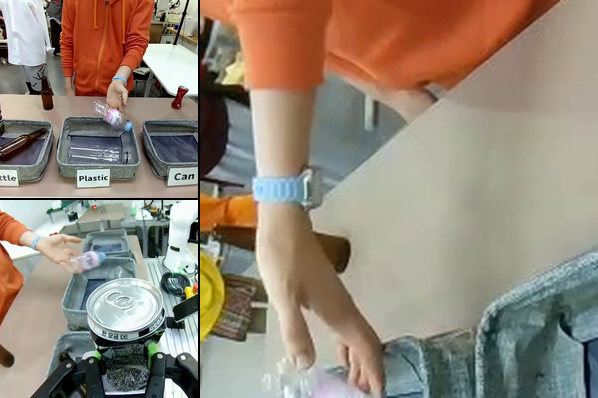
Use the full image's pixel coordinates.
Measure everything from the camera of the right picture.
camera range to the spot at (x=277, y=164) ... 61.7 centimetres.
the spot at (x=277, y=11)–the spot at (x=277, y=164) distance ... 13.0 centimetres.
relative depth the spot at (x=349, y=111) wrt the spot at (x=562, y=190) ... 268.9 centimetres.
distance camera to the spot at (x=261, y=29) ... 60.1 centimetres.
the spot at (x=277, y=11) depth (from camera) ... 59.6 centimetres.
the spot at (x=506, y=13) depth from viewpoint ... 74.9 centimetres.
